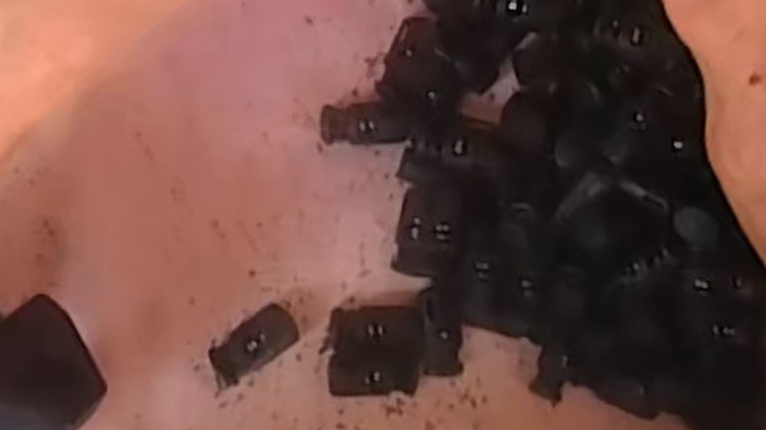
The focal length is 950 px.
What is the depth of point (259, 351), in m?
0.286
